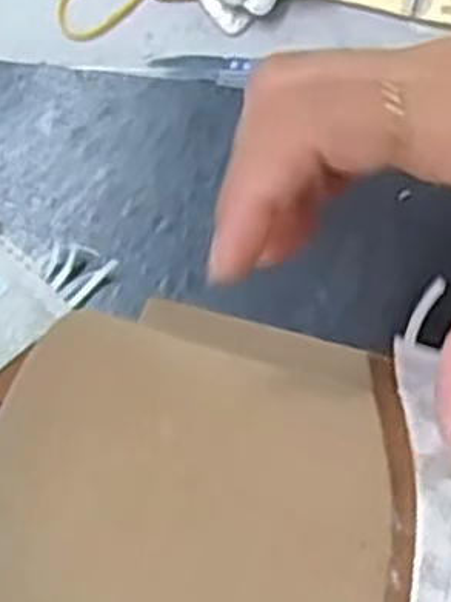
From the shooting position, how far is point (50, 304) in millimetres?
381

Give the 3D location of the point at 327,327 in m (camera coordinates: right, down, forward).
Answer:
(0.037, 0.009, 0.387)

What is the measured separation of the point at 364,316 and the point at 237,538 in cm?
16.0

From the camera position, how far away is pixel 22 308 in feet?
1.234

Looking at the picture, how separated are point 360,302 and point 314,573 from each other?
0.160 metres

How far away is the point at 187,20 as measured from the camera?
1.450 ft

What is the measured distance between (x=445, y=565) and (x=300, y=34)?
0.265 meters

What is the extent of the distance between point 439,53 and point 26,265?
0.196 meters

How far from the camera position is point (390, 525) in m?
0.242

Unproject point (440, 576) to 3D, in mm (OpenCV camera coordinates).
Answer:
(47, 60, 236)

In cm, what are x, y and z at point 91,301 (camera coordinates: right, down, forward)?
(-4.9, 0.0, 38.8)

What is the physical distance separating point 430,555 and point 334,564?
21mm

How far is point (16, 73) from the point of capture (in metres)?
0.416

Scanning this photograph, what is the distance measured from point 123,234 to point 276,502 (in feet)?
0.573

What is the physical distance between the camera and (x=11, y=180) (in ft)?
1.325

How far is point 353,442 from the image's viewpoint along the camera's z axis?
10.00 inches

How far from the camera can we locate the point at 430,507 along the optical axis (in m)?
0.244

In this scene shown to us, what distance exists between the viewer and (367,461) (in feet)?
0.822
